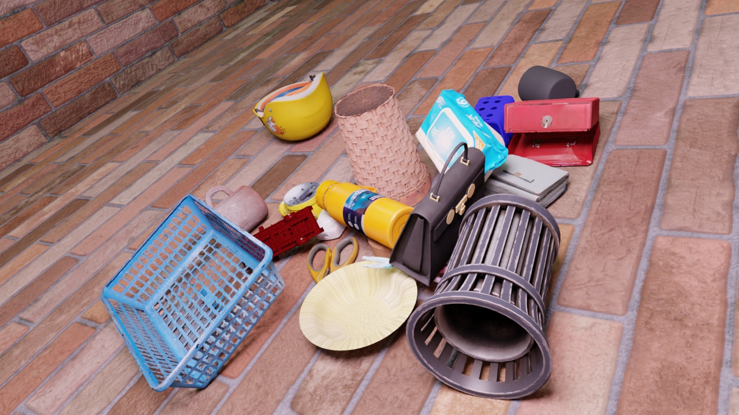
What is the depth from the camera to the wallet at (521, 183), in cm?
92.8
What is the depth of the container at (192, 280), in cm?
91.5
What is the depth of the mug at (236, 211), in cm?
112.3
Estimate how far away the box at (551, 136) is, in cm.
99.0
